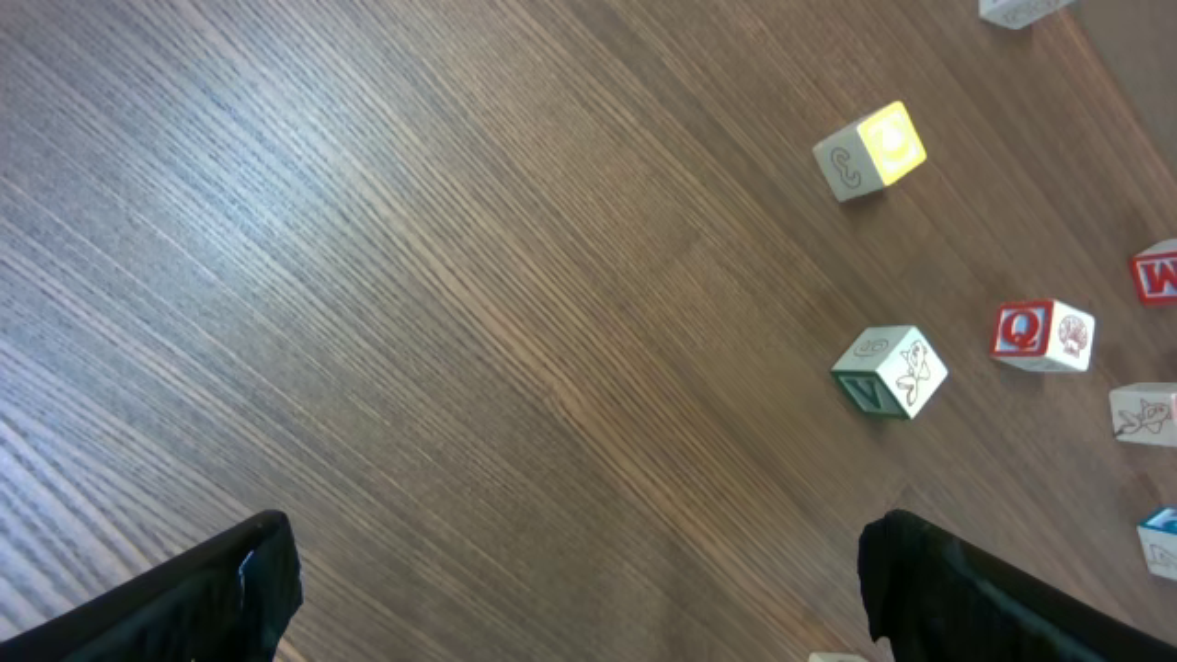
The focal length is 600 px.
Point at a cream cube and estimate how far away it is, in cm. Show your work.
Position in the image: (889, 370)
Edges: (858, 405), (924, 339)
Size in pixels = sqrt((924 - 858)^2 + (405 - 339)^2) = 93 px
Actual size ≈ 4.2 cm
Depth = focal length * actual size / size in pixels = 600 * 4.2 / 93 = 27.1 cm
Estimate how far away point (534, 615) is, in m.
0.233
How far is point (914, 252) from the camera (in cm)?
30.4
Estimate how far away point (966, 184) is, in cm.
31.9
